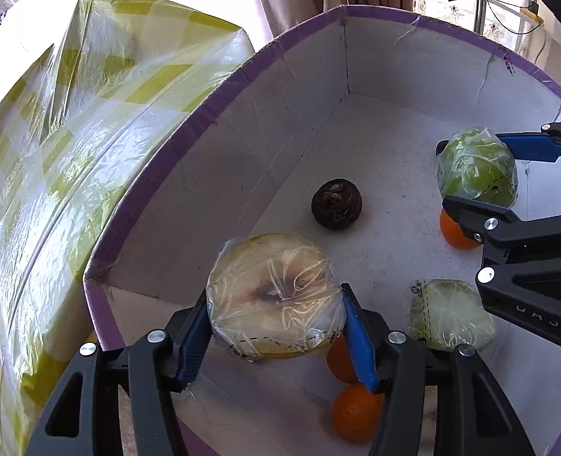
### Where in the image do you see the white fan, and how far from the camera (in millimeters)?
not visible

### Let me check the distance from the point at 423,297 to the point at 389,30.
234 mm

### Which sits closer to the camera, the point at 326,405 or the point at 363,191, in this frame?
the point at 326,405

### Where in the image can you see a wrapped pale green half fruit?
450,315

